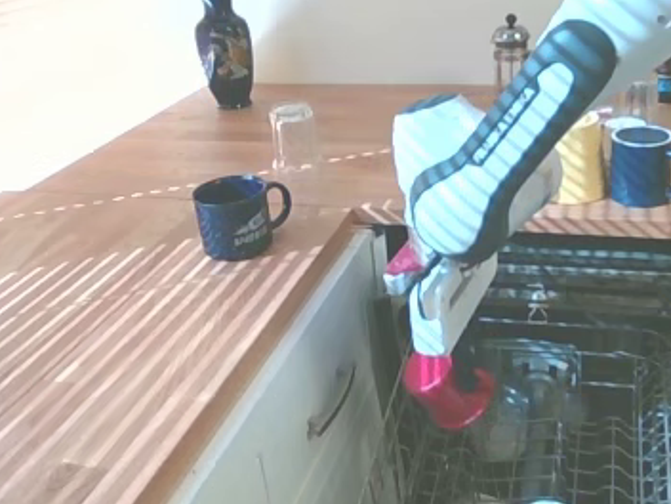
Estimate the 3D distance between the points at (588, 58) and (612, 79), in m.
0.029
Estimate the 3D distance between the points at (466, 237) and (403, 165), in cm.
14.9
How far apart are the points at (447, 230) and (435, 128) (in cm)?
13.5
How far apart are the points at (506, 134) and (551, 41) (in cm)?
8.6
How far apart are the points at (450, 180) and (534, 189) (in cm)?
10.0
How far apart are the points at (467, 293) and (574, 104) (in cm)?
32.5
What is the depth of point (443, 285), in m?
0.801
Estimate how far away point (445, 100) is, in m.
0.792
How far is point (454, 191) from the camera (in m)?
0.674
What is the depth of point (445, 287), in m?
0.804
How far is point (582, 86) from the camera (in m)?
0.598
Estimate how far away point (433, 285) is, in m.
0.800
